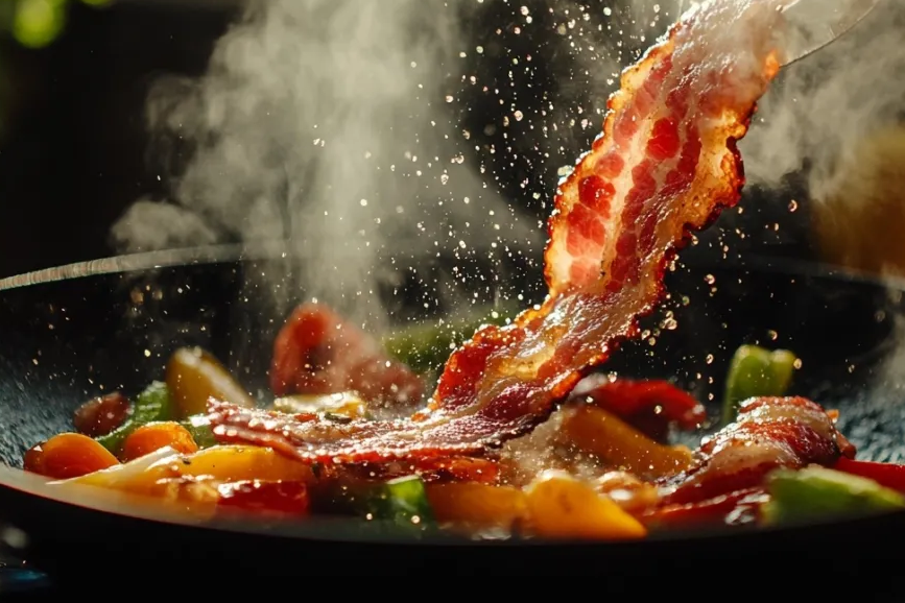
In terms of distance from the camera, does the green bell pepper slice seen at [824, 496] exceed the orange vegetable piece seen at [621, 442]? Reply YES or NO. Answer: NO
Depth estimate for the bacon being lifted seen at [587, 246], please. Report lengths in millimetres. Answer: 441 mm
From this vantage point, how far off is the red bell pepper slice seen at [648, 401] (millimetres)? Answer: 479 mm
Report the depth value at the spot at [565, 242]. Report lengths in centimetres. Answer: 44.6 cm
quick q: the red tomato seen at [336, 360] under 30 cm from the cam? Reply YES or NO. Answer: NO
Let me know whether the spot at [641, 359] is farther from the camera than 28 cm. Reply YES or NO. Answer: YES
